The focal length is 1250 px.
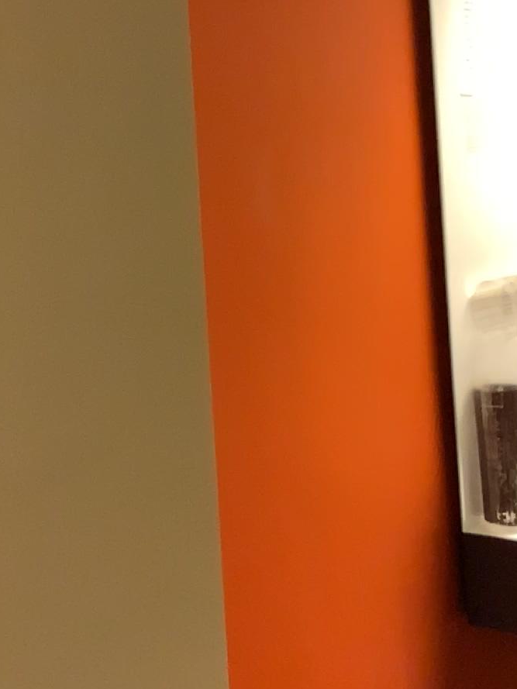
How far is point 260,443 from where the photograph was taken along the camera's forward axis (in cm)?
174

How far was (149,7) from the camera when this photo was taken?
1.36 meters

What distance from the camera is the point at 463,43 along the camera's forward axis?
6.85 feet

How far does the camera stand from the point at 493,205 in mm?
2169

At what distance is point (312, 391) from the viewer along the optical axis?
71.6 inches

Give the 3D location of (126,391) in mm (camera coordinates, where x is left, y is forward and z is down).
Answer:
(142, 1364, 50)

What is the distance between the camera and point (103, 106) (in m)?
1.31

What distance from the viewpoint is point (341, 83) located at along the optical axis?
1.86m

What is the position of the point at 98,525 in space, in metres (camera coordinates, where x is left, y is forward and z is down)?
(0.17, 1.33, 0.19)

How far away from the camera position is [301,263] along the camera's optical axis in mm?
1793

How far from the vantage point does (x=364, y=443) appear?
1.91m

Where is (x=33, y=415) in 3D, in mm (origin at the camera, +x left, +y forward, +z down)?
(224, 1258, 69)

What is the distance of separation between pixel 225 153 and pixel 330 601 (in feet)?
2.19
